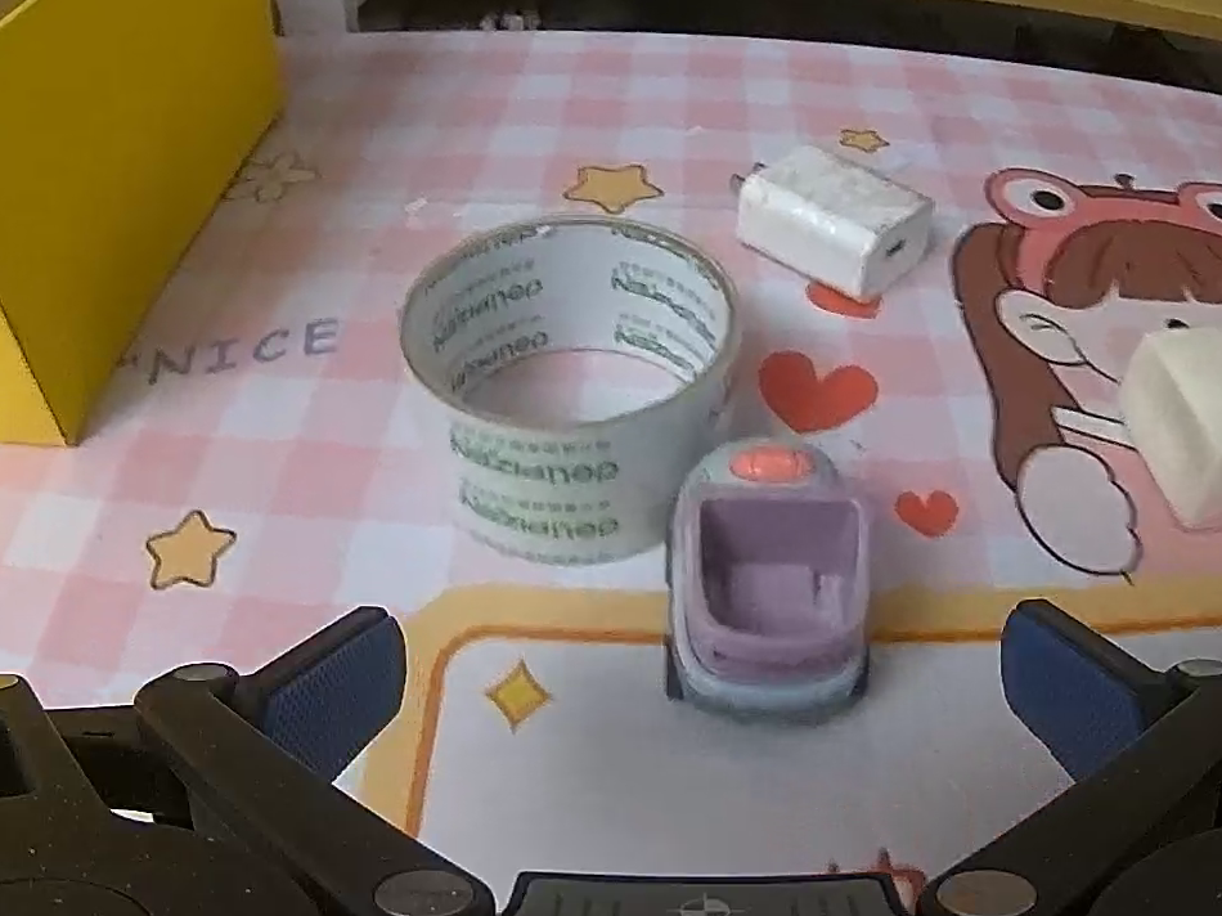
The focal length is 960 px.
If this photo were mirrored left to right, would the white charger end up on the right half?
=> No.
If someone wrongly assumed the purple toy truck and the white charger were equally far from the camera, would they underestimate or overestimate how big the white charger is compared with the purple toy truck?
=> Underestimate.
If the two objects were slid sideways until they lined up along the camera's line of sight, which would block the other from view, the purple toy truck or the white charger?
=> The purple toy truck.
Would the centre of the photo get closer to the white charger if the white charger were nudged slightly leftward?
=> Yes.
